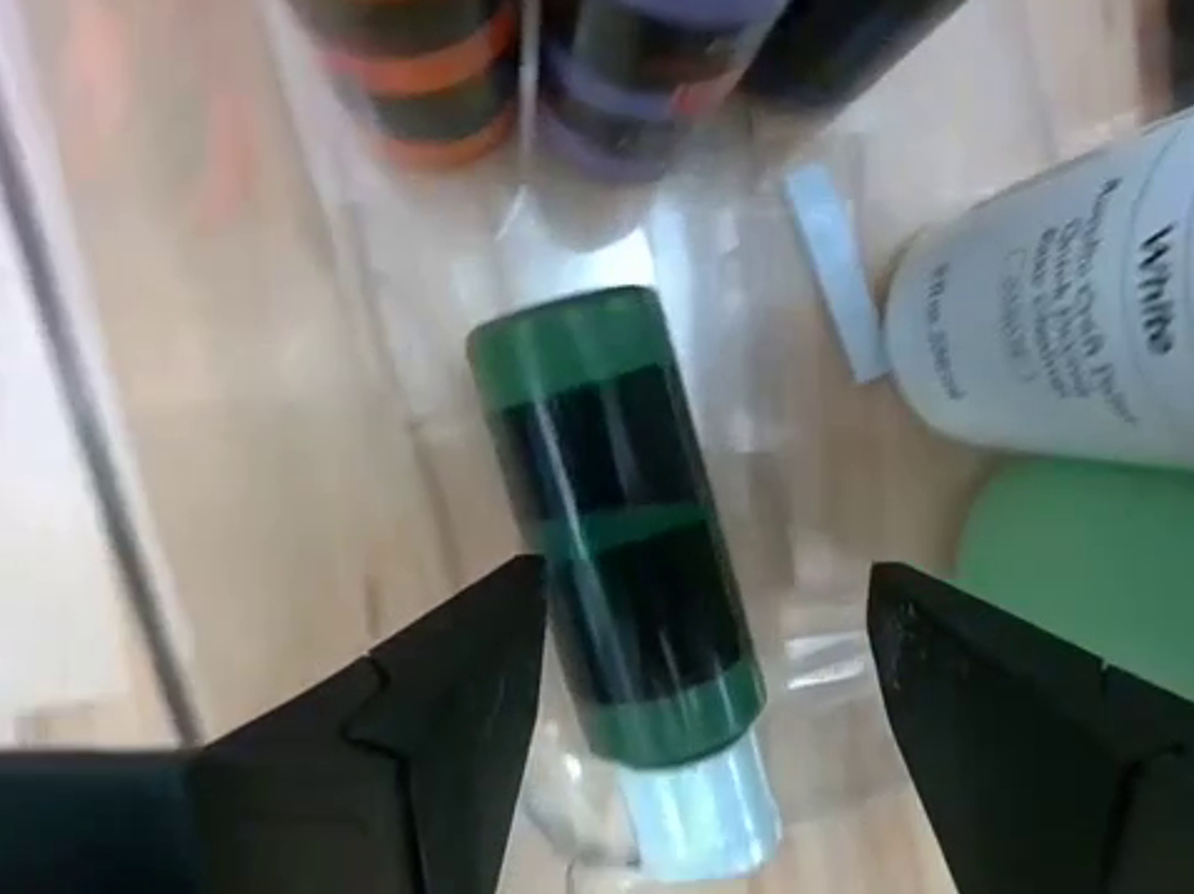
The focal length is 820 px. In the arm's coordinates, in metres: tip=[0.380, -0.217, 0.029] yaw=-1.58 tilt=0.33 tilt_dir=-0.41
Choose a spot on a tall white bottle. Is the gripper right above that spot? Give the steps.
Tall white bottle: pixel (1185, 275)
Where the gripper would land: (701, 579)
Error right in the image ≈ 0.046 m
Error up in the image ≈ 0.039 m
Image right, in the arm's axes = (cos(yaw), sin(yaw)) = (cos(-1.58), sin(-1.58)) = (-0.009, -1.000)
Image up, in the arm's axes = (-sin(yaw), cos(yaw)) = (1.000, -0.009)
Move = error right × image right + error up × image up = 0.046 × (-0.009, -1.000) + 0.039 × (1.000, -0.009) = (0.039, -0.046) m
New position = tip + move = (0.380, -0.217) + (0.039, -0.046) = (0.419, -0.263) m
Length of the move = √(0.039² + (-0.046)²) = 0.060 m
Lined up (within 0.02 m)? 0.060 ≥ 0.02, so no
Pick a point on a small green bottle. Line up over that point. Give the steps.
Small green bottle: pixel (623, 575)
Where the gripper would land: (701, 579)
Error right in the image ≈ -0.012 m
Error up in the image ≈ 0.001 m
Image right, in the arm's axes = (cos(yaw), sin(yaw)) = (cos(-1.58), sin(-1.58)) = (-0.009, -1.000)
Image up, in the arm's axes = (-sin(yaw), cos(yaw)) = (1.000, -0.009)
Move = error right × image right + error up × image up = -0.012 × (-0.009, -1.000) + 0.001 × (1.000, -0.009) = (0.001, 0.012) m
New position = tip + move = (0.380, -0.217) + (0.001, 0.012) = (0.381, -0.205) m
Length of the move = √(0.001² + 0.012²) = 0.012 m
Already lined up (within 0.02 m)? 0.012 < 0.02, so yes
